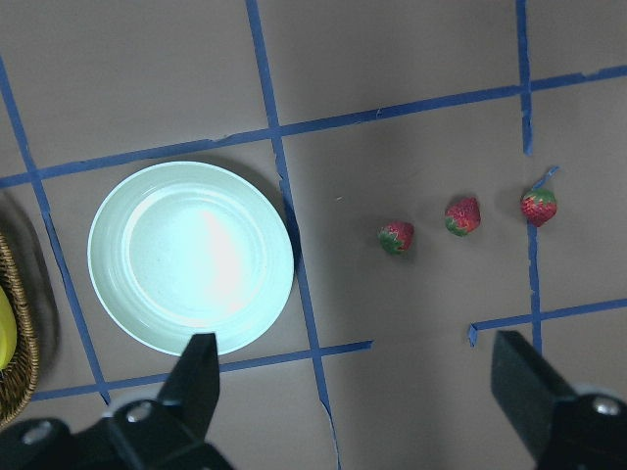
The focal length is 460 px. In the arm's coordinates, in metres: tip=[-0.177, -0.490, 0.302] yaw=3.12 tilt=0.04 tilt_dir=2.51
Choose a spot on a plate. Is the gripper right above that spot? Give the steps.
Plate: at (191, 257)
Where the gripper would land: (330, 203)
Offset right in the picture ≈ -0.141 m
Offset up in the picture ≈ -0.051 m
Picture right, in the arm's axes = (cos(yaw), sin(yaw)) = (cos(3.12), sin(3.12)) = (-1.000, 0.022)
Picture up, in the arm's axes = (-sin(yaw), cos(yaw)) = (-0.022, -1.000)
Move = offset right × picture right + offset up × picture up = -0.141 × (-1.000, 0.022) + (-0.051) × (-0.022, -1.000) = (0.142, 0.048) m
Goal = tip + move = (-0.177, -0.490) + (0.142, 0.048) = (-0.035, -0.442) m
Length of the move = √(0.142² + 0.048²) = 0.150 m
Lined up (within 0.02 m)? 0.150 ≥ 0.02, so no
